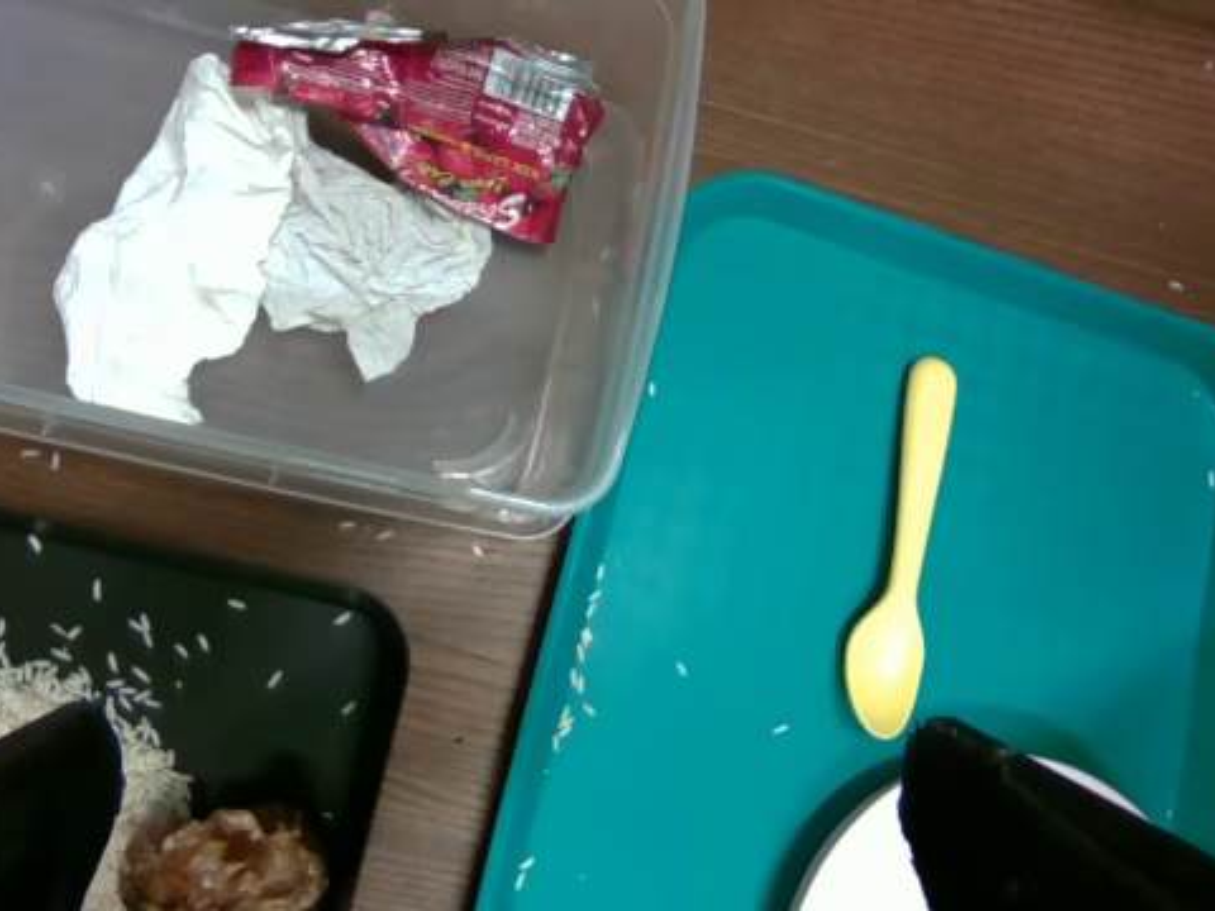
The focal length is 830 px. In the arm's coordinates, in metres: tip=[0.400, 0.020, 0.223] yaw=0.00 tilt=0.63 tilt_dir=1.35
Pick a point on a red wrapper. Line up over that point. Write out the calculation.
Red wrapper: pixel (423, 102)
Going straight down, the gripper lands at: (416, 634)
Gap right in the image ~ -0.004 m
Gap up in the image ~ 0.198 m
Image right, in the arm's axes = (cos(yaw), sin(yaw)) = (cos(0.00), sin(0.00)) = (1.000, 0.000)
Image up, in the arm's axes = (-sin(yaw), cos(yaw)) = (0.000, 1.000)
Move = gap right * image right + gap up * image up = -0.004 * (1.000, 0.000) + 0.198 * (0.000, 1.000) = (-0.004, 0.198) m
New position = tip + move = (0.400, 0.020) + (-0.004, 0.198) = (0.396, 0.218) m
Distance to move = sqrt((-0.004)**2 + 0.198**2) = 0.198 m
Lined up already (within 0.02 m)? 0.198 >= 0.02, so no
